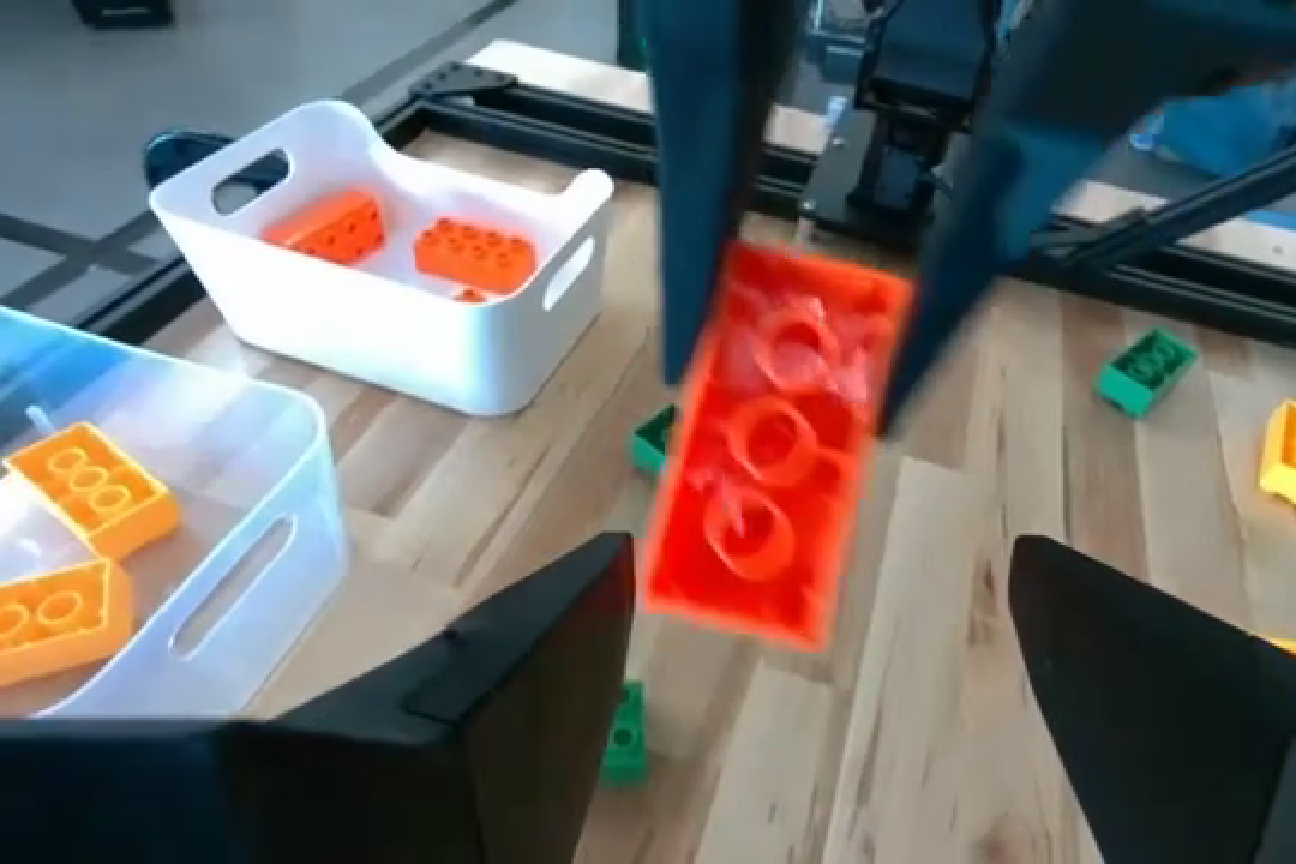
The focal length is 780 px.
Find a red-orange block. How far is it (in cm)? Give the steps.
Pixel: (795, 349)
Edge pixels: (728, 628), (817, 257)
Span in pixels = √((817 − 728)² + (628 − 257)²) = 382 px
Actual span ≈ 6.0 cm
Depth = focal length × actual span / span in pixels = 780 × 6.0 / 382 = 12.3 cm
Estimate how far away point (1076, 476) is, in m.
0.42
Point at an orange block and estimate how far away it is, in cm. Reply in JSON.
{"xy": [114, 502], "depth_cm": 32.4}
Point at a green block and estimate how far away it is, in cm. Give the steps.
Pixel: (1136, 380)
Edge pixels: (1126, 350), (1168, 393)
Span in pixels = √((1168 − 1126)² + (393 − 350)²) = 60 px
Actual span ≈ 3.5 cm
Depth = focal length × actual span / span in pixels = 780 × 3.5 / 60 = 45.5 cm
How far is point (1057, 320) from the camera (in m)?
0.52
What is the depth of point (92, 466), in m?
0.33
